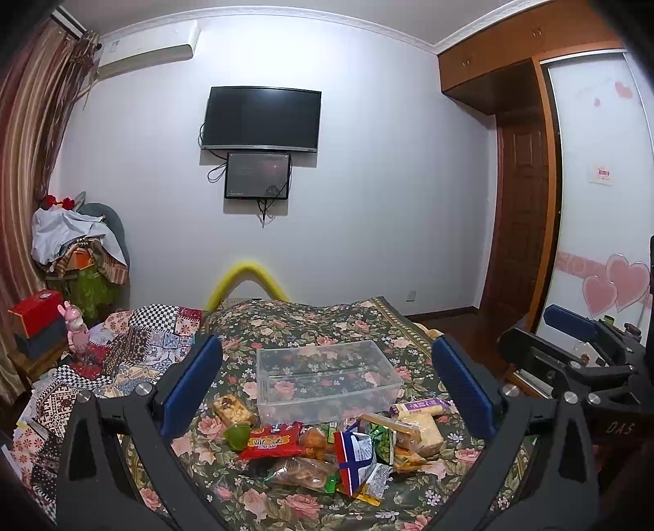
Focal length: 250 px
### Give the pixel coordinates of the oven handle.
I can't find the oven handle in this picture.

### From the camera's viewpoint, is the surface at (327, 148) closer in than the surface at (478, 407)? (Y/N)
N

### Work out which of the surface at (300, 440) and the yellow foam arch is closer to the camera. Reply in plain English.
Closer: the surface at (300, 440)

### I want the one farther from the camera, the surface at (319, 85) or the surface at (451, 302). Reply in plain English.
The surface at (451, 302) lies farther out.

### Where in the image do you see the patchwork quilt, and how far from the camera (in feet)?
(135, 351), 2.4ft

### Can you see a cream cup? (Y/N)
N

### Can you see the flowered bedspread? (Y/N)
Y

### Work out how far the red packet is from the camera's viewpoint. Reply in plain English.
The depth is 1.0ft.

